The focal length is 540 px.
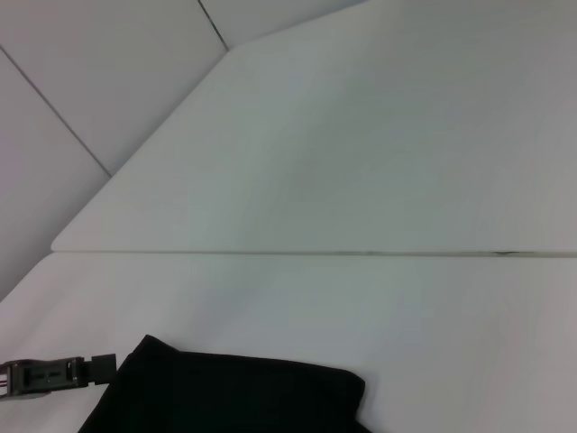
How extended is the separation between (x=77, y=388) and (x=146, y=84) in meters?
0.680

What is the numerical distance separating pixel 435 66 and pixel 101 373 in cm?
51.2

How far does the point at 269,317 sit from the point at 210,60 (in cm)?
80.4

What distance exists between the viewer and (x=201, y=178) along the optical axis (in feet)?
2.527

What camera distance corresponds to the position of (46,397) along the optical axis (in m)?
0.552

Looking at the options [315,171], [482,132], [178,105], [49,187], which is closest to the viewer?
[482,132]

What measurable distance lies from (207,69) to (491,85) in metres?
0.703

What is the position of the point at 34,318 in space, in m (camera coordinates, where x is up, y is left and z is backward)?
(-0.127, 0.326, -0.694)

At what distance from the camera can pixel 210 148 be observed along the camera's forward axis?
2.745ft

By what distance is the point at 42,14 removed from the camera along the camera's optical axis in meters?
0.882

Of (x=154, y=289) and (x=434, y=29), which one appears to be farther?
(x=434, y=29)

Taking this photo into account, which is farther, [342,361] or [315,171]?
[315,171]

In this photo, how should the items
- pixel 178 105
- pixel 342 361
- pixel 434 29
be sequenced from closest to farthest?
pixel 342 361 < pixel 434 29 < pixel 178 105

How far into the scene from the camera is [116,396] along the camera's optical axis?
49.0 cm

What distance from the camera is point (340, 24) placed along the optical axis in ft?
3.159

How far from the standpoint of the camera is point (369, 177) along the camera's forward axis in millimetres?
566

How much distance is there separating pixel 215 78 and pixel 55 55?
303 mm

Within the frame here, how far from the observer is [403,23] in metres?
0.832

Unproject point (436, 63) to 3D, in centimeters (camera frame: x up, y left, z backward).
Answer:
(19.1, -17.6, -68.1)

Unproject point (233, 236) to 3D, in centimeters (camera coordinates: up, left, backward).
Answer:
(-2.1, 6.8, -61.0)

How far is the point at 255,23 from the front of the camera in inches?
43.64

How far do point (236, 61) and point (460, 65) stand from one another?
56.9 centimetres
